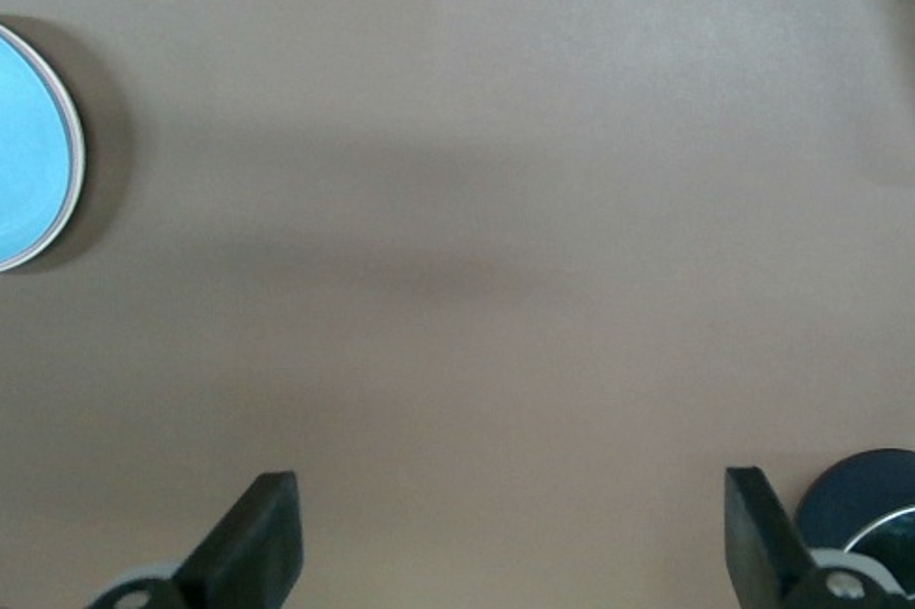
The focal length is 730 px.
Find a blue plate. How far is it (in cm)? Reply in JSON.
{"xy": [21, 127], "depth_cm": 53.1}
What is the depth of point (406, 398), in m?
0.59
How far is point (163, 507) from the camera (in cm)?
61.2
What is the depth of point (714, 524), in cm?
62.1
